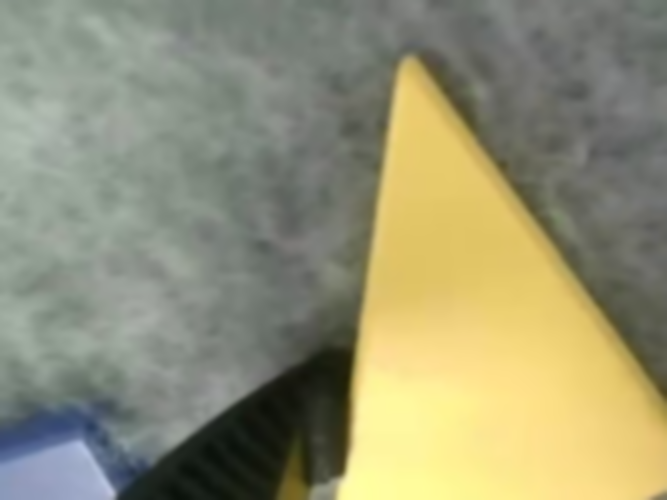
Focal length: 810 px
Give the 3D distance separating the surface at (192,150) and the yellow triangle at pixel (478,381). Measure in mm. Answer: Roughly 48 millimeters.
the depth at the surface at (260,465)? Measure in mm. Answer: Roughly 101 millimeters.
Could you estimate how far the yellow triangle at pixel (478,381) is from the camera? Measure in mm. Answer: Roughly 109 millimeters.
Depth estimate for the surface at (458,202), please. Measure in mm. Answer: Roughly 98 millimeters.
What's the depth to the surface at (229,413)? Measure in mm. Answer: Roughly 106 millimeters.
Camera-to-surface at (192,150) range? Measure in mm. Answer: Roughly 104 millimeters.
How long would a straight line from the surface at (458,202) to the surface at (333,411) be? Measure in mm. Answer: Roughly 34 millimeters.
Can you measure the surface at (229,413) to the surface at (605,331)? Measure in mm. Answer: Roughly 50 millimeters.
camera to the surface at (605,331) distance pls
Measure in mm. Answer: Roughly 105 millimeters.
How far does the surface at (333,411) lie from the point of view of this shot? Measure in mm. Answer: Roughly 111 millimeters.
